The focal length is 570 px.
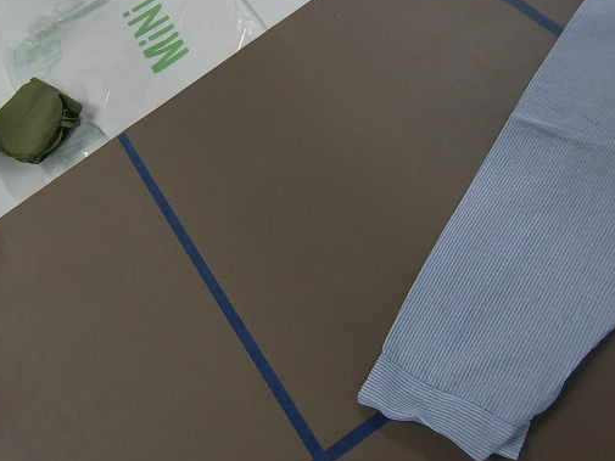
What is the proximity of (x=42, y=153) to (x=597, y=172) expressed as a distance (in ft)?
2.105

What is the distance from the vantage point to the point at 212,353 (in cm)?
48.3

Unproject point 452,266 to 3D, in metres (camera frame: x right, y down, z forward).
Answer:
(0.117, 0.029, 0.466)

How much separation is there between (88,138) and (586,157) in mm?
599

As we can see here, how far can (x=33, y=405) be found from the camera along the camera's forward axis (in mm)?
498

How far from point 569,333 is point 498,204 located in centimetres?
11.6

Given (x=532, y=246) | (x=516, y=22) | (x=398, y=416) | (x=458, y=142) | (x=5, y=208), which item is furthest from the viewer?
(x=5, y=208)

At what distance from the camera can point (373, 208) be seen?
1.665 ft

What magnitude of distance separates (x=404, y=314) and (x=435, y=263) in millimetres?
50

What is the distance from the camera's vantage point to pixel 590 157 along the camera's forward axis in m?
0.481

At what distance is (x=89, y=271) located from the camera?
54.6cm

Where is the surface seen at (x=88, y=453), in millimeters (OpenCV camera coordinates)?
(-184, 187, 469)

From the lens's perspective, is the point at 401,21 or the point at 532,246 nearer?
the point at 532,246

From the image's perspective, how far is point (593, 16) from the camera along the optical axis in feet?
1.761

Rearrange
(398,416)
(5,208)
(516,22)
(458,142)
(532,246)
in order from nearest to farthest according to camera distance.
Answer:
(398,416) → (532,246) → (458,142) → (516,22) → (5,208)

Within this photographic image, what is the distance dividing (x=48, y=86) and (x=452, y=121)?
560mm

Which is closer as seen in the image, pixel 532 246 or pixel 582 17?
pixel 532 246

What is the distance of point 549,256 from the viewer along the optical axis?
45.6 cm

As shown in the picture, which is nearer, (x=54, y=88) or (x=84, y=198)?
(x=84, y=198)

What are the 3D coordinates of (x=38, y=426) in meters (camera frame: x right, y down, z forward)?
(-0.237, 0.173, 0.489)

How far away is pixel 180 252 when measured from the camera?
53.2 cm

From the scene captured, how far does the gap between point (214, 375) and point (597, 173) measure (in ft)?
1.167

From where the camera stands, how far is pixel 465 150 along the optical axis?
20.16 inches
